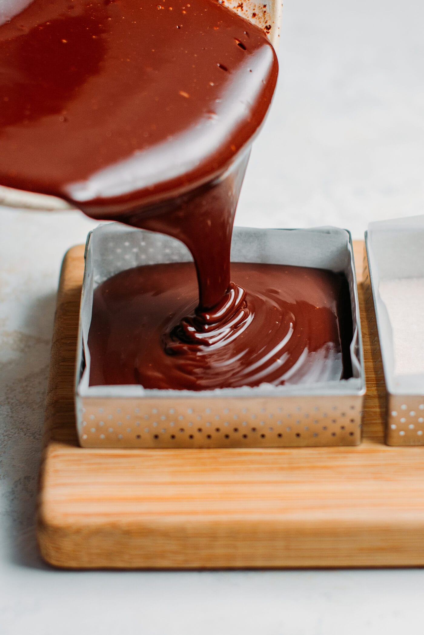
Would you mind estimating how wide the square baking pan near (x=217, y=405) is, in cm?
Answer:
roughly 8.2 centimeters
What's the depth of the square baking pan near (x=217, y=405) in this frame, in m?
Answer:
About 0.345 meters from the camera.
